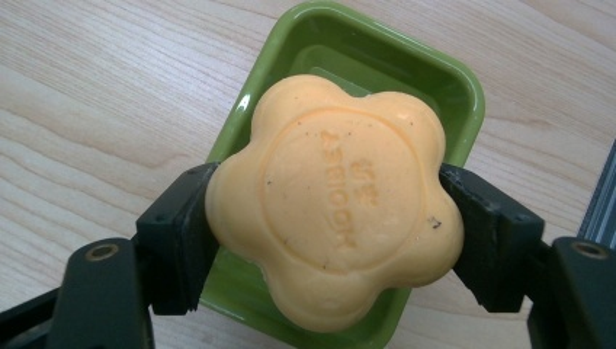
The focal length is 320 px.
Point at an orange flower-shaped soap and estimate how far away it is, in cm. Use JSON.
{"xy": [331, 208], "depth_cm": 6.5}
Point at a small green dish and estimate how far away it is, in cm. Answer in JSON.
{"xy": [326, 42], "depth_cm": 13.7}
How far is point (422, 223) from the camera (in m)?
0.068
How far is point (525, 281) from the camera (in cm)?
7.0
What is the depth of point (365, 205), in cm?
6.5
